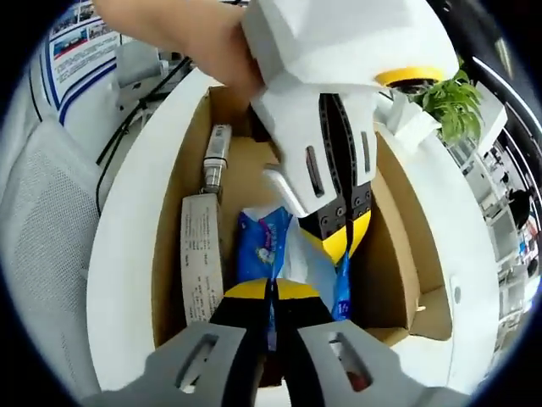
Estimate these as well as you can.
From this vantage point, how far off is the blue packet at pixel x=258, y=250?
13.8 centimeters
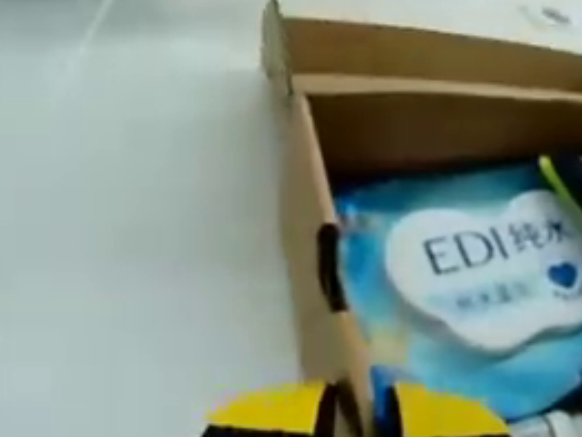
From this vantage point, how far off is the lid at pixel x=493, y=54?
30.2 centimeters
